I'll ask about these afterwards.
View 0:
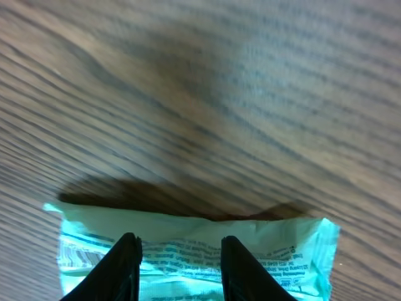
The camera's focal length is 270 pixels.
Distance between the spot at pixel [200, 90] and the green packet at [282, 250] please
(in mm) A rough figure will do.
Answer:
83 mm.
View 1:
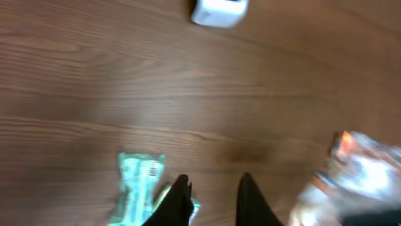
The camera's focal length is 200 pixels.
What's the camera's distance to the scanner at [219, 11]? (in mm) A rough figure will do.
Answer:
360 mm.
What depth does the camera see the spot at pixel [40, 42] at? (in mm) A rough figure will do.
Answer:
306 mm.
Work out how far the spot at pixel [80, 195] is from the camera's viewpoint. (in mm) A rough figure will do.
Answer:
328 mm.
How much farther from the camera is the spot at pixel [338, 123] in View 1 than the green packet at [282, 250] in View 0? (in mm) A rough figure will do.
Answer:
434 mm.
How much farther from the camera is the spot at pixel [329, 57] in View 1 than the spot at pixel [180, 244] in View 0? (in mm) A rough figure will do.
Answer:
424 mm.
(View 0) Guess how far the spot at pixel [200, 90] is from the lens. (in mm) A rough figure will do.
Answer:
119 mm.
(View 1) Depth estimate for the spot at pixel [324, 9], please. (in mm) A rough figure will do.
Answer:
538 mm.
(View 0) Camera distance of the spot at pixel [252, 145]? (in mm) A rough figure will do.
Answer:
125 mm.
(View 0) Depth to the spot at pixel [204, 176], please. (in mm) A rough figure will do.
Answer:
128 mm.
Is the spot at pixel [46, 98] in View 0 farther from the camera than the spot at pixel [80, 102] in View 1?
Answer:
Nope.
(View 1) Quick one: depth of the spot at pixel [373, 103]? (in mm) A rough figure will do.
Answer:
622 mm.
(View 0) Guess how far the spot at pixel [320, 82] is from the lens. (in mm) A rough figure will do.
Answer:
120 mm.
